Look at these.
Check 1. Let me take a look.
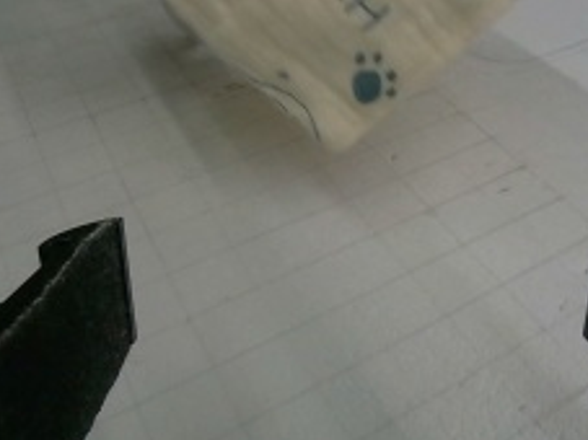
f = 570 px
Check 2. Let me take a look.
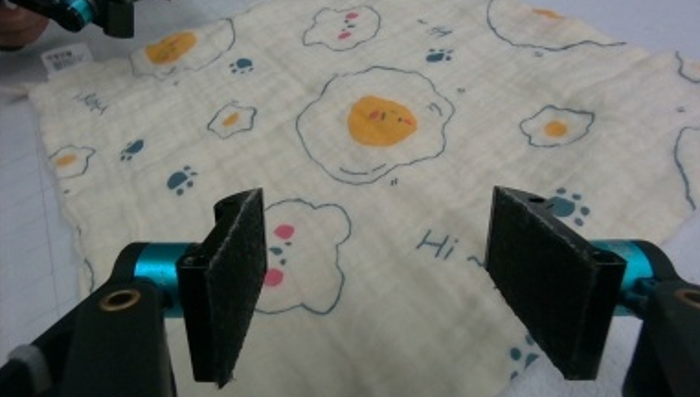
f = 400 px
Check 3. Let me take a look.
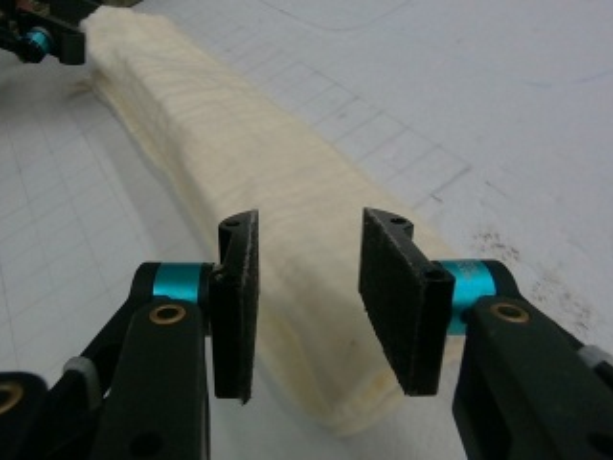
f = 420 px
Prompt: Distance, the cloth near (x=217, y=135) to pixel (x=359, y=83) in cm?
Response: 9.0

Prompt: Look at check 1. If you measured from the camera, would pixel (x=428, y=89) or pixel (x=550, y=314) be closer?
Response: pixel (x=550, y=314)

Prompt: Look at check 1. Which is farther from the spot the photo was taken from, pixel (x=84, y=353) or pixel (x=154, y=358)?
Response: pixel (x=154, y=358)

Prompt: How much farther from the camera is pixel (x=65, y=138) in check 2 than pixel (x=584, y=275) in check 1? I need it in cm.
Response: 4.1

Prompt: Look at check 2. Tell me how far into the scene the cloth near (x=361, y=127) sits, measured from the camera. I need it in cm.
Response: 19.8

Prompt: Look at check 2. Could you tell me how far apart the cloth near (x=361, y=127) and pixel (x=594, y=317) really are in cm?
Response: 14.5

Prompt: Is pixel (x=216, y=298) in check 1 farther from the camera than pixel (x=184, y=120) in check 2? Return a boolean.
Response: False

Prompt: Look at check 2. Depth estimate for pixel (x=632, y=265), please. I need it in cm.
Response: 7.2

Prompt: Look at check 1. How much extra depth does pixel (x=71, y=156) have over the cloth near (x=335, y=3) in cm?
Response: 3.6

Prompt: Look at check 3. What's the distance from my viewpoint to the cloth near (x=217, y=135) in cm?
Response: 21.4

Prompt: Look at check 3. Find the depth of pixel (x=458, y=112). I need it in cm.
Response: 21.5

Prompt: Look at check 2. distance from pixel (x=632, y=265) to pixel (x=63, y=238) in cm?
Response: 21.0

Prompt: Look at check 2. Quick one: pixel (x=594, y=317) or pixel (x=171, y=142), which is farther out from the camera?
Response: pixel (x=171, y=142)

